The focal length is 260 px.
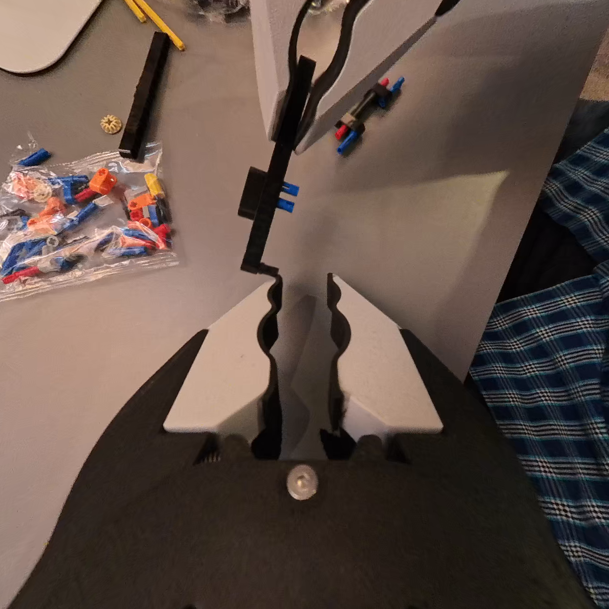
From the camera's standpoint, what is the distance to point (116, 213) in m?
0.17

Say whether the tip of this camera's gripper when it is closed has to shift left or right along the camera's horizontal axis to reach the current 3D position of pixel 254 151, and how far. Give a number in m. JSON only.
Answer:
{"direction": "left", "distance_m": 0.035}

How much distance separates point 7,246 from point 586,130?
0.45 metres

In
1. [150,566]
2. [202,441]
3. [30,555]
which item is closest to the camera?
[150,566]

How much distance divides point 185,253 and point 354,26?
138mm

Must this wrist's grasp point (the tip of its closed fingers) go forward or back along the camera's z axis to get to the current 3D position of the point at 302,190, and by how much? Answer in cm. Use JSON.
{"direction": "forward", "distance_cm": 2.1}

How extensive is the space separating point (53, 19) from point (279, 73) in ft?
0.78

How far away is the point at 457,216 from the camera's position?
0.559 ft

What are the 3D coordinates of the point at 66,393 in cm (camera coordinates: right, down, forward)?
(-14.2, 5.3, 15.2)

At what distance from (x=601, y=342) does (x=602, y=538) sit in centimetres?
10.5

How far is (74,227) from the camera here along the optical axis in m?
0.17

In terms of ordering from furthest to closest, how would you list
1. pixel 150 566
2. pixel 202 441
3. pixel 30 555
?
1. pixel 30 555
2. pixel 202 441
3. pixel 150 566

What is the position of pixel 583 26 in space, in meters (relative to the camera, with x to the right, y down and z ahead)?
(0.210, -0.209, 0.192)

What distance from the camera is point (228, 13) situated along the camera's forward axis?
19.2cm

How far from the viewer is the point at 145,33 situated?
191 millimetres

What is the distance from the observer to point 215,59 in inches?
7.40

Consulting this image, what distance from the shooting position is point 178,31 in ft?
0.63

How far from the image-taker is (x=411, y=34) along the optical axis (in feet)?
0.27

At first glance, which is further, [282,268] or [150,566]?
[282,268]

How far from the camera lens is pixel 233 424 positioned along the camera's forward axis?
0.212 feet

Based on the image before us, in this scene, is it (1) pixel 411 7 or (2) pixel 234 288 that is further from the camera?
(2) pixel 234 288

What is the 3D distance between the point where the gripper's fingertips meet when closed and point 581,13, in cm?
29.6

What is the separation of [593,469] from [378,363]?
168 millimetres

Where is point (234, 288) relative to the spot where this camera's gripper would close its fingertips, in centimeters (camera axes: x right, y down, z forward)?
(-4.5, 0.5, 1.1)

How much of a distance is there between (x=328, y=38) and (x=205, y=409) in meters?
0.26

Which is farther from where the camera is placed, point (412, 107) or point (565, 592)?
point (412, 107)

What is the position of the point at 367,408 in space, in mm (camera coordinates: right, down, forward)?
(16, 27, 66)
